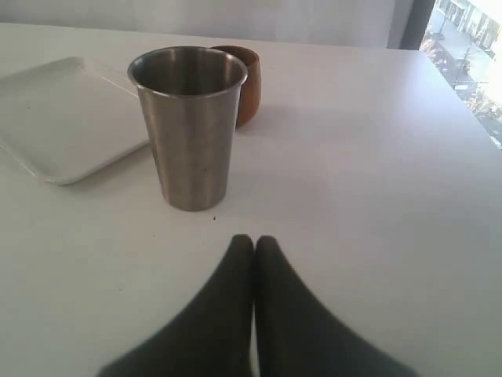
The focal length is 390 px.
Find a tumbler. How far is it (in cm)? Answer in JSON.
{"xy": [189, 126], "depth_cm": 27.5}
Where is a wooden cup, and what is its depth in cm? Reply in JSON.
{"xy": [250, 88], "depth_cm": 43.5}
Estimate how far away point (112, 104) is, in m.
0.497
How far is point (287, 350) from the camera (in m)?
0.062
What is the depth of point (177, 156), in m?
0.300
